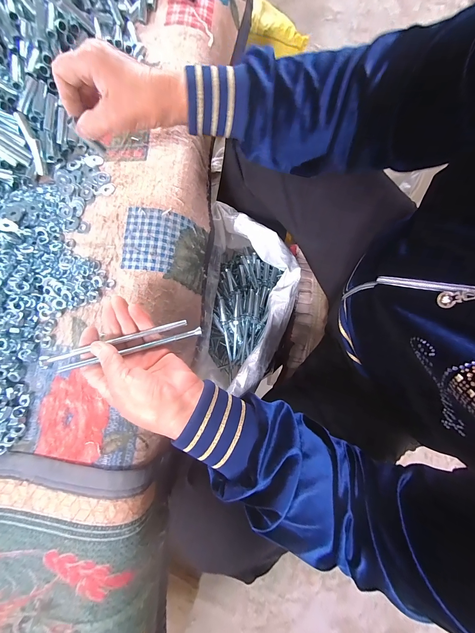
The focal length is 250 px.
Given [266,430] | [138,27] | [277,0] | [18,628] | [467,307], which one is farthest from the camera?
[277,0]

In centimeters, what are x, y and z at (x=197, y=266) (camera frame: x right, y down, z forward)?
(-5.8, -7.3, 37.0)

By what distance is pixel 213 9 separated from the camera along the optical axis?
0.400 meters

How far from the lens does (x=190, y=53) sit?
1.245ft

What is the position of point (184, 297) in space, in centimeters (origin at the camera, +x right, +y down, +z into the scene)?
(-7.2, -2.6, 34.3)

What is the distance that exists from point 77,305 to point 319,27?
160.1cm

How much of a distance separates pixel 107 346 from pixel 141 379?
0.190 ft

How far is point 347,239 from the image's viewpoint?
15.77 inches

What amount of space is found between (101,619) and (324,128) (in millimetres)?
562

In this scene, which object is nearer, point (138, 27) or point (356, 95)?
point (356, 95)

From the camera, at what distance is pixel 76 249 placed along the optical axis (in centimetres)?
33.6

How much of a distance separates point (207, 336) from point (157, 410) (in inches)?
9.17

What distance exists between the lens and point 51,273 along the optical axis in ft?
1.058

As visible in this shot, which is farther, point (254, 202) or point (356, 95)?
point (254, 202)

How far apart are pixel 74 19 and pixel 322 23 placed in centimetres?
133.2

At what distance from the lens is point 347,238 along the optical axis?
15.76 inches

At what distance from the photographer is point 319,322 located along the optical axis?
1.638 feet

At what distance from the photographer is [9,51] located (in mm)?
325

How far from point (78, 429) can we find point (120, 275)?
7.45 inches

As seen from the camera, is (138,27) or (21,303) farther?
(138,27)

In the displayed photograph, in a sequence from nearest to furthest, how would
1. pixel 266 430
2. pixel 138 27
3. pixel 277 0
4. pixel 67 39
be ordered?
pixel 266 430, pixel 67 39, pixel 138 27, pixel 277 0

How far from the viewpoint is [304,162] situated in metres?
0.325

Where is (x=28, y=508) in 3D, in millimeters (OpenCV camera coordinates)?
(-227, 209, 276)
